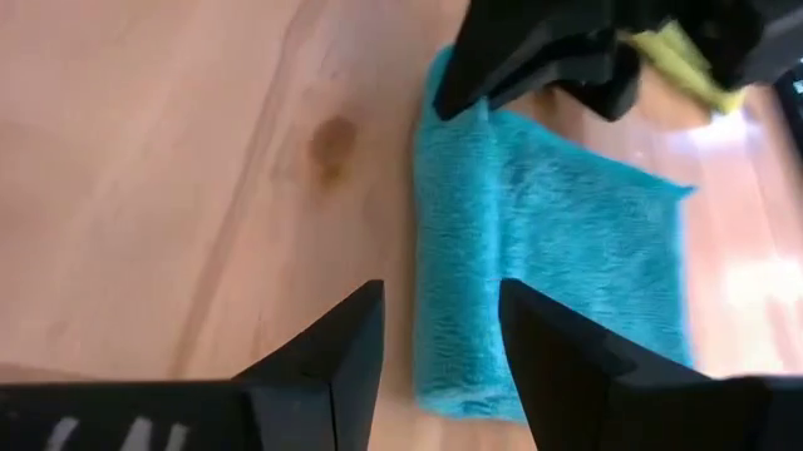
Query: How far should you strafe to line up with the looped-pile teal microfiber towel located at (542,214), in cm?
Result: right: 5.8 cm
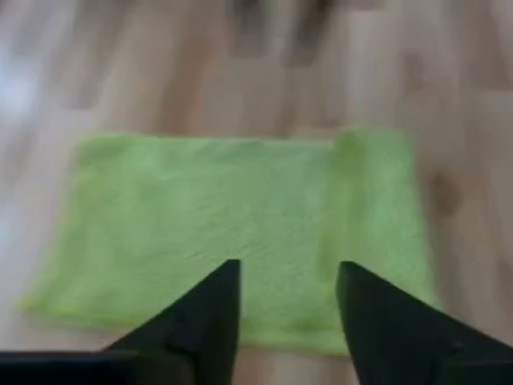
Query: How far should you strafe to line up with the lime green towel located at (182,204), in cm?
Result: left: 6.7 cm
